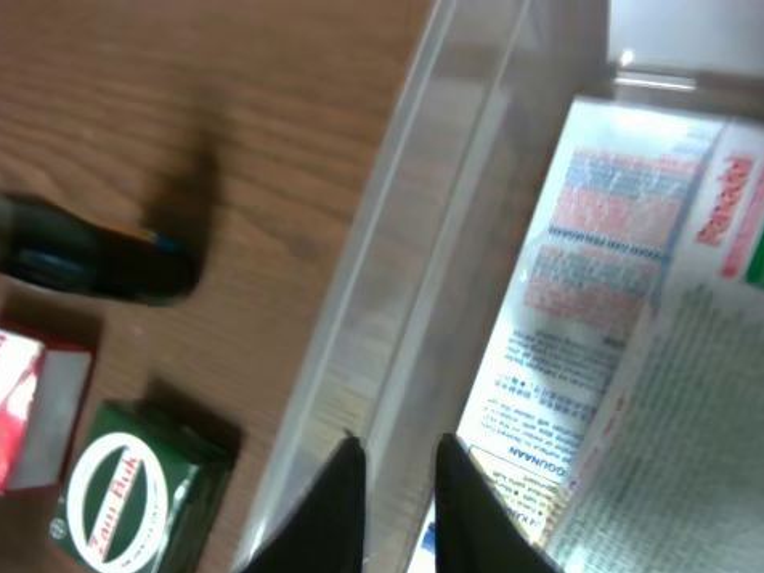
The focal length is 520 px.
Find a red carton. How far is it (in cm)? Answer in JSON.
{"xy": [4, 377], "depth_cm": 23.7}
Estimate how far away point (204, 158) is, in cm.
25.7
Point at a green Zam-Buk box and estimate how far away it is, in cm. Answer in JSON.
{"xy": [142, 496], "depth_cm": 20.6}
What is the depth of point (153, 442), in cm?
21.3
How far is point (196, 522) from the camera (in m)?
0.208
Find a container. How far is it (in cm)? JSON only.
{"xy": [705, 56], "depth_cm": 16.6}
